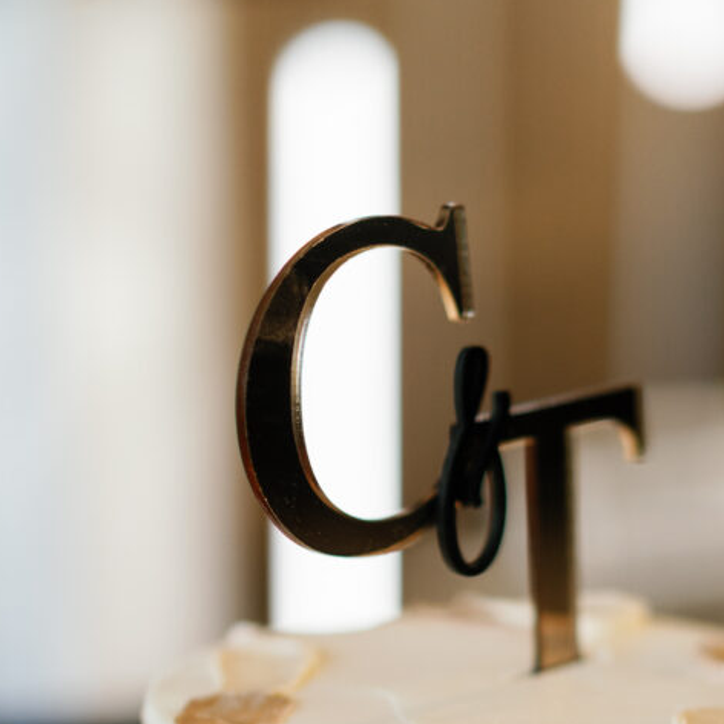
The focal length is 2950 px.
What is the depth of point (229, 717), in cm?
66.4
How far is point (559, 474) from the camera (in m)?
0.700
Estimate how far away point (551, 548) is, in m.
0.704
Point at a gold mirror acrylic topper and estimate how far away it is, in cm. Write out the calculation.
Pixel: (464, 447)
Endpoints: (266, 296), (574, 566)
Size in pixels = sqrt((574 - 266)**2 + (566 - 296)**2) = 410 px
True size ~ 9.2 cm
Distance = focal length * true size / size in pixels = 2950 * 9.2 / 410 = 66.2 cm
